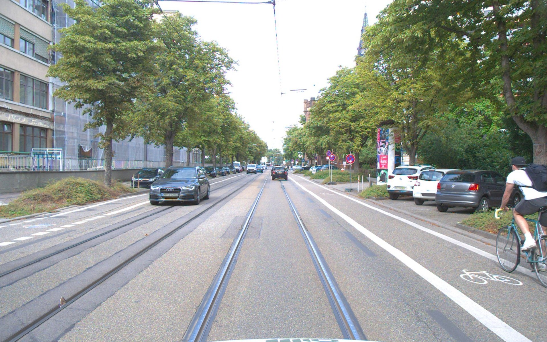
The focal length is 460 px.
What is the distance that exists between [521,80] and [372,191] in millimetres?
8736

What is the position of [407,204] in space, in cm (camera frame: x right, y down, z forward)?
(554, 147, 1964)

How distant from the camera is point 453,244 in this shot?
942cm

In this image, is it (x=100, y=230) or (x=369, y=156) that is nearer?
(x=100, y=230)

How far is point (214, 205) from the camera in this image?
58.8 ft

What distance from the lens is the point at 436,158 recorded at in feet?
106

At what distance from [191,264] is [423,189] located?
45.4 ft

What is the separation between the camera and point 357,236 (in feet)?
34.2

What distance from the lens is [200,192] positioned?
18141 millimetres

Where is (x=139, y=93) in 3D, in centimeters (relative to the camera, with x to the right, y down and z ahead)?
(-713, -369, 2374)

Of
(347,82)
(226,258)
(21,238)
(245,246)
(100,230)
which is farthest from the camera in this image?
(347,82)

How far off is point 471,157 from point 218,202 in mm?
16683

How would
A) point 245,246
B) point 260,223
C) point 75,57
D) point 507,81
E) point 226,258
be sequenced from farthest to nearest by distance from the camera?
point 75,57, point 507,81, point 260,223, point 245,246, point 226,258

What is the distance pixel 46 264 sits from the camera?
7.04 m

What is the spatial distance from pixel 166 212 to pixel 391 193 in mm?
11896

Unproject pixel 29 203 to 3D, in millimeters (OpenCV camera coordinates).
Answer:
(-9336, 1260, 17267)

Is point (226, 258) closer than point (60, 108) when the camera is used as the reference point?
Yes

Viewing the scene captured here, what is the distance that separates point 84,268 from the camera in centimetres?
682

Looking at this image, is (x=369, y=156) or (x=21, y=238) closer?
(x=21, y=238)

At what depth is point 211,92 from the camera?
35643mm

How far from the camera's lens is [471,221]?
1180 centimetres

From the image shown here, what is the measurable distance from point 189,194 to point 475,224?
34.5ft

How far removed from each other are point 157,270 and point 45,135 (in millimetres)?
43541
